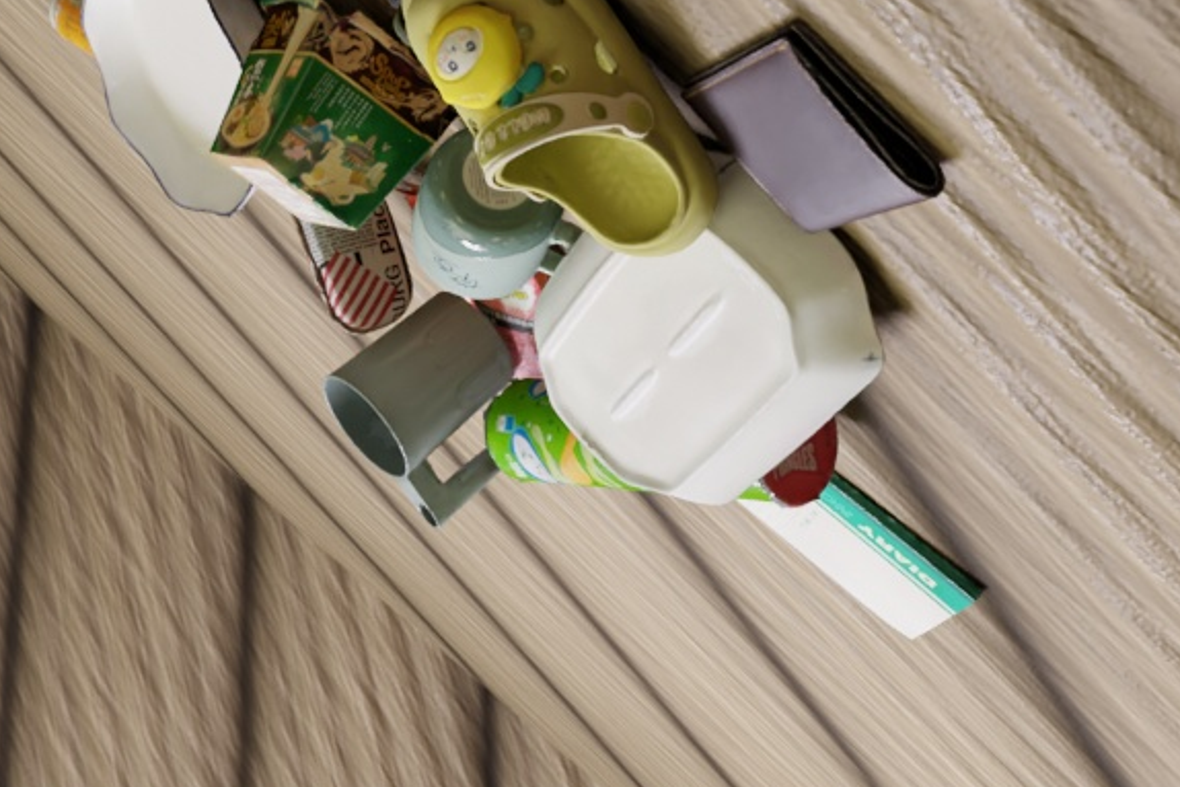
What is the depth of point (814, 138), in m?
0.83
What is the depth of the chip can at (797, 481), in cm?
115.2
